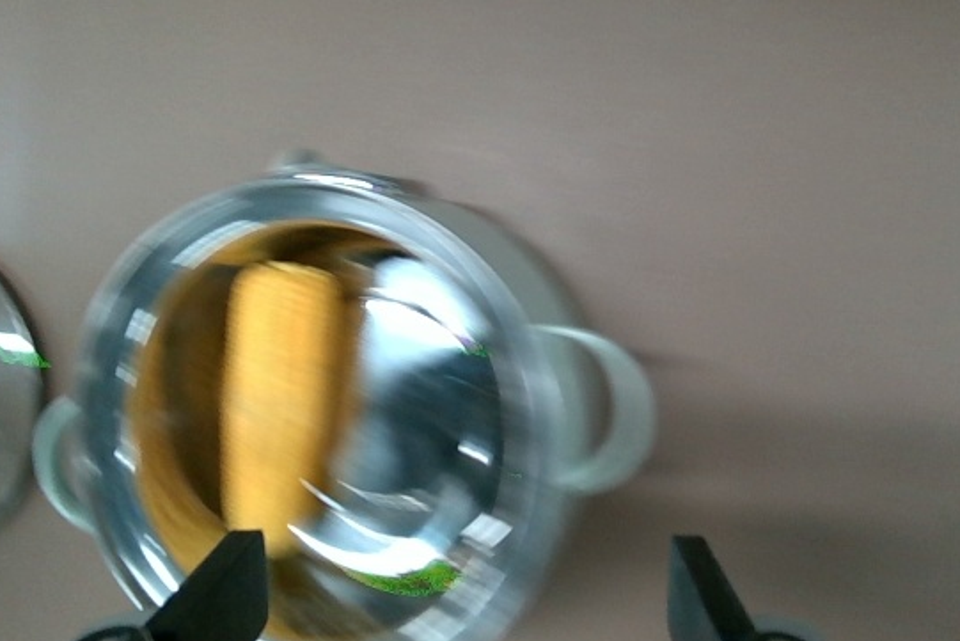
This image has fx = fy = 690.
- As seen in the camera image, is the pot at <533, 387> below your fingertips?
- no
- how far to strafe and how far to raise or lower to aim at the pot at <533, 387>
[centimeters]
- right 1.8 centimetres; up 0.9 centimetres
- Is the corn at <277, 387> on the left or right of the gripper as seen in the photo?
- left
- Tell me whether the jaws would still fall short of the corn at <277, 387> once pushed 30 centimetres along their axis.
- no
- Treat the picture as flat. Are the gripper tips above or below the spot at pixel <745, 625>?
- above
